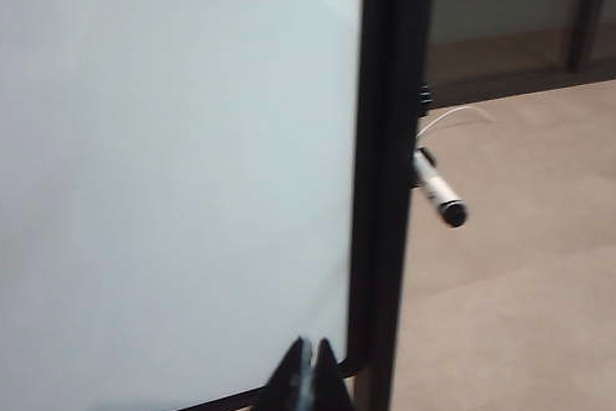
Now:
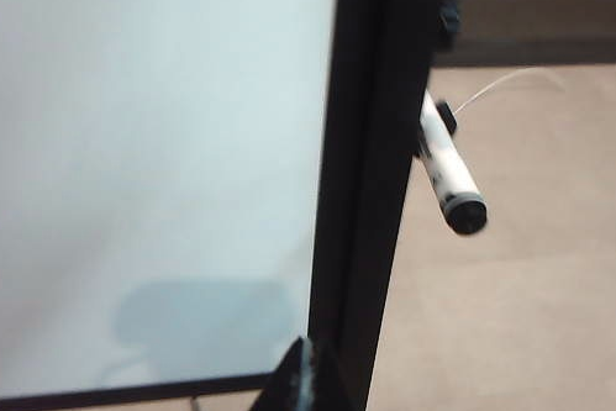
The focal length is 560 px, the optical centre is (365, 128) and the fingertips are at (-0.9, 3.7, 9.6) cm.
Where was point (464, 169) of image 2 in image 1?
[448, 186]
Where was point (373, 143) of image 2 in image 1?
[386, 182]
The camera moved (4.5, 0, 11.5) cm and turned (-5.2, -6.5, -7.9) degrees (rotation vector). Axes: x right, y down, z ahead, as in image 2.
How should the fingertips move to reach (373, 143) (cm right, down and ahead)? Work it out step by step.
Same point in image 1: (386, 182)
Lens distortion: small
With the camera's turn undone = (386, 182) rotated by (5.2, 6.5, 7.9) degrees = (446, 138)
Disparity in x = 446 - 373 = 73 px
Pixels from centre = 446 - 365 = 81 px
Depth = (focal length · move right - pixels from centre · move ahead) / disparity = (560 · 4.5 - 81 · 11.5) / 73 = (2520 - 931.5) / 73 = 1588.5 / 73 = 21.8 cm
Right of the camera = (x - centre x) · depth / focal length = (373 - 365) · 21.8 / 560 = 0.3 cm
Down from the camera = (y - centre y) · depth / focal length = (143 - 128) · 21.8 / 560 = 0.6 cm
From the fingertips = (right, down, depth) - fingertips = (0.3, 0.6, 21.8) - (-0.9, 3.7, 9.6) = (1.2, -3.1, 12.2) cm
Would closing now pinch that exact spot? no
